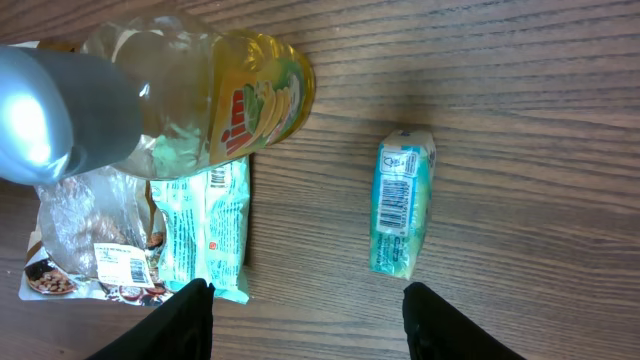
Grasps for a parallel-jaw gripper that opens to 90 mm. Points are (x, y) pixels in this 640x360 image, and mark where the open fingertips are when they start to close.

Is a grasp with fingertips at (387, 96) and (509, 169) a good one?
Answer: No

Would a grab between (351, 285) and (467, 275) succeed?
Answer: No

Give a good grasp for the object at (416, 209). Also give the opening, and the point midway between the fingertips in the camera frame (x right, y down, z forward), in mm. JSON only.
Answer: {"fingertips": [[357, 191], [444, 199]], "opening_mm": 51, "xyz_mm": [49, 10, 193]}

